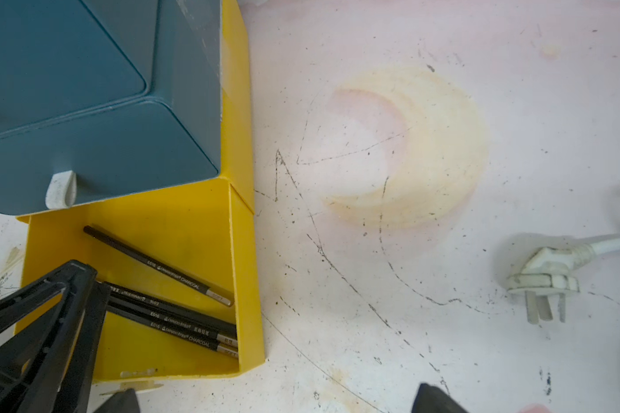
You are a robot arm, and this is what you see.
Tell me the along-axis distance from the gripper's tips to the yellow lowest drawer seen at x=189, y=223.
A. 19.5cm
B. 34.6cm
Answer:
A
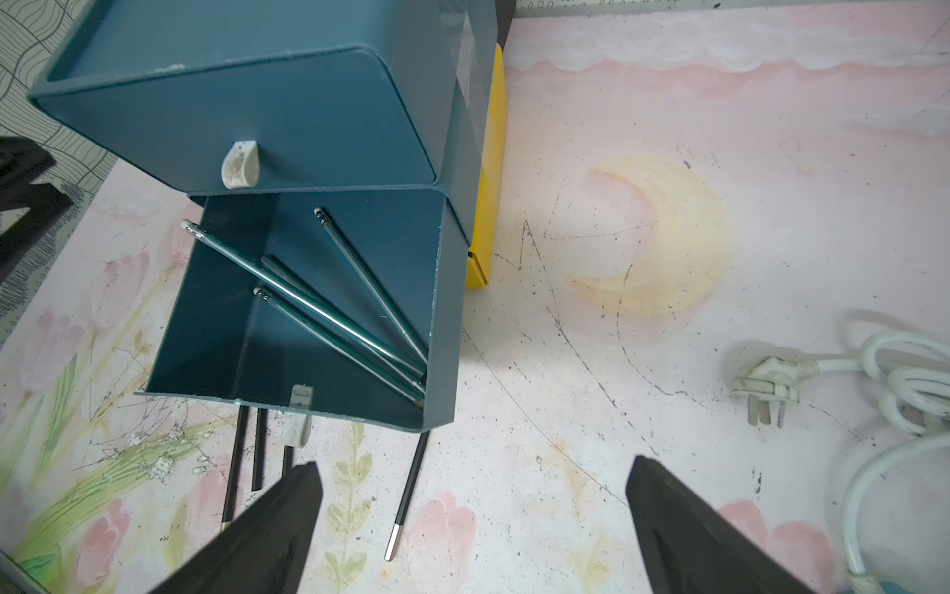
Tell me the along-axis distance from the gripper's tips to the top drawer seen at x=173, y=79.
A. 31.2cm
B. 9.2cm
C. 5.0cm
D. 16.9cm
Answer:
B
